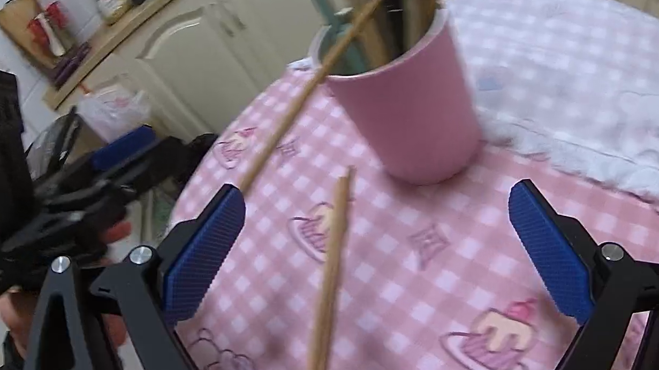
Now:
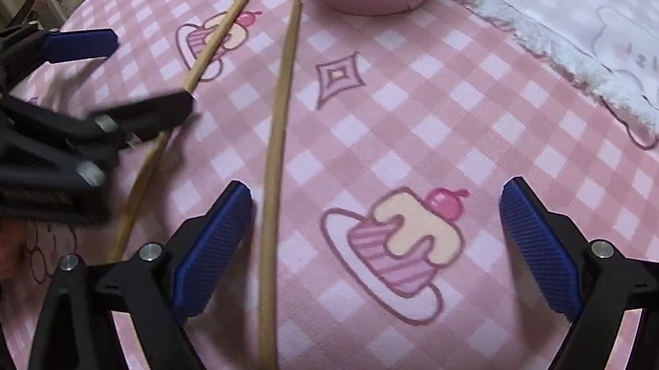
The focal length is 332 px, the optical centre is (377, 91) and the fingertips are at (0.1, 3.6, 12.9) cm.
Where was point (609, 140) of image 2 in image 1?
[636, 223]
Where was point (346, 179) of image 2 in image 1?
[452, 313]
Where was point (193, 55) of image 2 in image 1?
[313, 245]
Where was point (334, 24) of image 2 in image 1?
[412, 198]
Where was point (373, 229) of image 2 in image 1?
[476, 339]
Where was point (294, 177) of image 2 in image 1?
[417, 319]
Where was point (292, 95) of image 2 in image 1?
[400, 265]
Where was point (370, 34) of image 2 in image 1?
[442, 201]
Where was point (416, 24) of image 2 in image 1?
[474, 180]
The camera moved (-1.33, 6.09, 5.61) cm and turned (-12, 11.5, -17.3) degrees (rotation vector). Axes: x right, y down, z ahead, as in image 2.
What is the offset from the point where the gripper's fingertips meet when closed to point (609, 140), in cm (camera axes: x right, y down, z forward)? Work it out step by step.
In image 1: (636, 223)
Lens distortion: too large to triangulate
Estimated depth ~ 13.0 cm
Right of the camera ~ 11.2 cm
Down from the camera ~ 2.4 cm
From the fingertips = (right, down, depth) - fingertips = (11.2, 2.4, 13.0) - (0.1, 3.6, 12.9) = (11.1, -1.2, 0.1) cm
If I closed now, would that point be between the fingertips? no
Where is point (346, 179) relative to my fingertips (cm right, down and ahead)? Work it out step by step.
In image 1: (452, 313)
Lens distortion: too large to triangulate
Estimated depth ~ 12.5 cm
Right of the camera = (x - centre x) * depth / focal length = (346 - 377) * 12.5 / 332 = -1.2 cm
Down from the camera = (y - centre y) * depth / focal length = (179 - 91) * 12.5 / 332 = 3.3 cm
From the fingertips = (right, down, depth) - fingertips = (-1.2, 3.3, 12.5) - (0.1, 3.6, 12.9) = (-1.3, -0.3, -0.4) cm
If I closed now, would that point be between the fingertips? yes
